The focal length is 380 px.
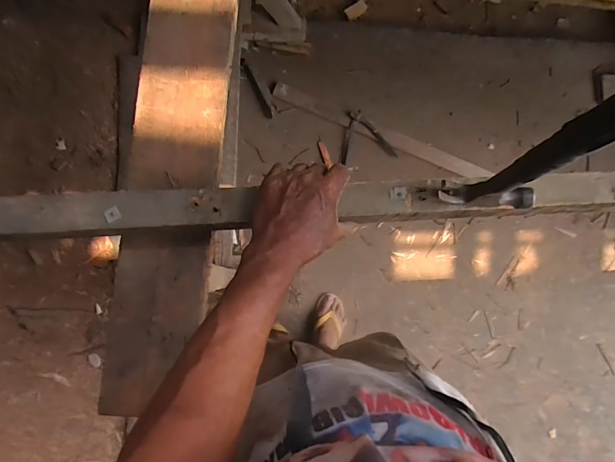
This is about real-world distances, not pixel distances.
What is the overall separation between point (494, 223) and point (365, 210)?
0.989m

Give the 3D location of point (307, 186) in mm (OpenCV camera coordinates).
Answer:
(0, -47, 401)

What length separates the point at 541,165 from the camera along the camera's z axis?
31.3 centimetres

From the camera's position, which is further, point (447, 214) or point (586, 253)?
point (586, 253)

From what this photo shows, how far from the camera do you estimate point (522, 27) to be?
1.375 m

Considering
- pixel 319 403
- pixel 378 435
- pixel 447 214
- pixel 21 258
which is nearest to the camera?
pixel 378 435

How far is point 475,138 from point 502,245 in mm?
369

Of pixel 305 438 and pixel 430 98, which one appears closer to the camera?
pixel 305 438

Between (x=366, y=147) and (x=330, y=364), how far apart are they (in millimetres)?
848

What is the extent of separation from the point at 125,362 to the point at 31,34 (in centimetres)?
109.1

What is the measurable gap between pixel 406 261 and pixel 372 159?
13.89 inches

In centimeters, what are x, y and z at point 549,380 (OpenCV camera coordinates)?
(78.8, 48.6, 124.6)

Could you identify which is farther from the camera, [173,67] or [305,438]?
[173,67]

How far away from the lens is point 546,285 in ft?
4.184

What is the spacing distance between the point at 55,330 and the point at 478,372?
4.446ft

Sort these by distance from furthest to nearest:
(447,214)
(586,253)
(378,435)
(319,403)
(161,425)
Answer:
1. (586,253)
2. (447,214)
3. (319,403)
4. (378,435)
5. (161,425)

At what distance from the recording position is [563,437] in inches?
49.71

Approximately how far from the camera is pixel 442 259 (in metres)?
1.283

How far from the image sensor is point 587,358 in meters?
1.230

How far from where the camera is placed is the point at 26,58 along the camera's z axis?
1.083 metres

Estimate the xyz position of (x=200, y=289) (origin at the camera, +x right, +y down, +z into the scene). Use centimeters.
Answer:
(-13.3, 7.2, 47.7)

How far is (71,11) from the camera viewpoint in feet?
3.671

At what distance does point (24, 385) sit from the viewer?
1.142 m
